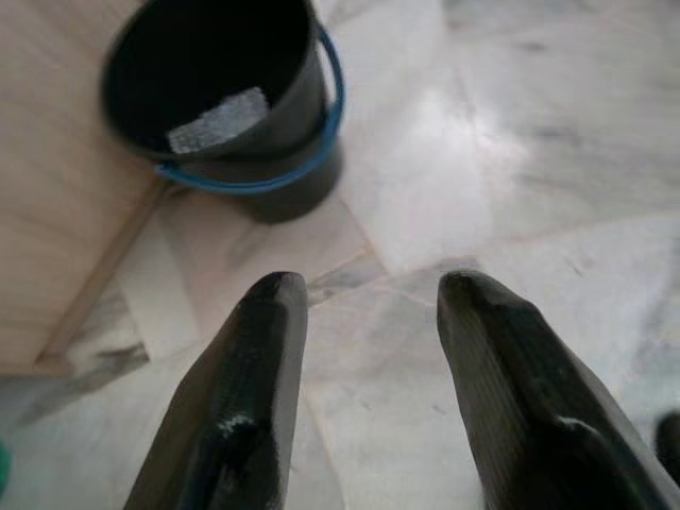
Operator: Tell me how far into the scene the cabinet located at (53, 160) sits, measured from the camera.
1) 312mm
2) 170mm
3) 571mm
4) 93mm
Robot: 3) 571mm
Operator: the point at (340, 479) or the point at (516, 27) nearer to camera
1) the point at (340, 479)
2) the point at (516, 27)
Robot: 1) the point at (340, 479)
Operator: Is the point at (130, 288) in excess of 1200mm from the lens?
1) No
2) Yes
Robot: 1) No
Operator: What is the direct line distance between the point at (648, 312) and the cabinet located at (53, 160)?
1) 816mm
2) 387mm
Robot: 1) 816mm
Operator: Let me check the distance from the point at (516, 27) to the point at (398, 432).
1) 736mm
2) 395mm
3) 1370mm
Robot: 1) 736mm
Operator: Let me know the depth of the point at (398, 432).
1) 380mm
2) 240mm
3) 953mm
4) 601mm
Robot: 4) 601mm
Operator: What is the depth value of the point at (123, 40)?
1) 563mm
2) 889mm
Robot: 1) 563mm
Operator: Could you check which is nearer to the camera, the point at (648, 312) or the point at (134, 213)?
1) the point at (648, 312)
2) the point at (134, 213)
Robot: 1) the point at (648, 312)
